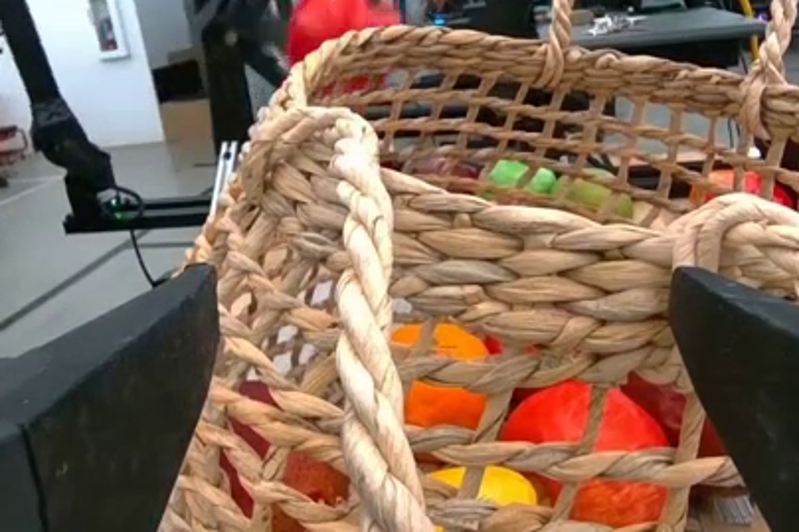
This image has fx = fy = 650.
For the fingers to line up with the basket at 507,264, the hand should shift 15 millimeters to the right.
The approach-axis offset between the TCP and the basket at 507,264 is 39 millimeters.
